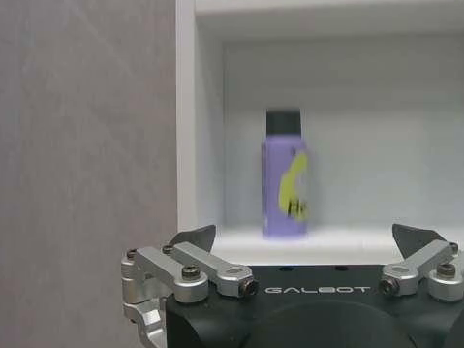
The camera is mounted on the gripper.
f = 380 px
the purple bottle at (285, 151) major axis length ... 0.108 m
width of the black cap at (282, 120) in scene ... 0.021 m
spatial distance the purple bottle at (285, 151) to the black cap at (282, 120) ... 0.027 m
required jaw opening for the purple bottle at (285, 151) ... 0.038 m
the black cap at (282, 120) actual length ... 0.029 m
